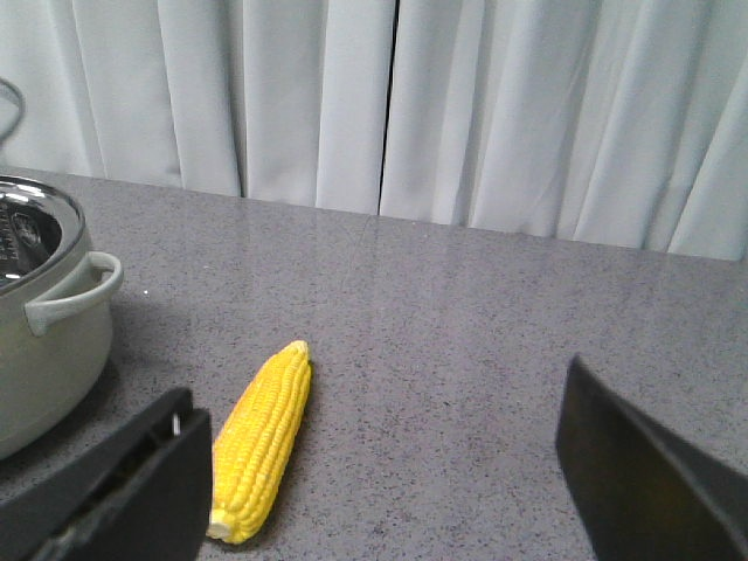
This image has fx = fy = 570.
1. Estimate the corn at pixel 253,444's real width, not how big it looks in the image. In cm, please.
4.7
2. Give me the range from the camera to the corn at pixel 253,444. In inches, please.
14.5
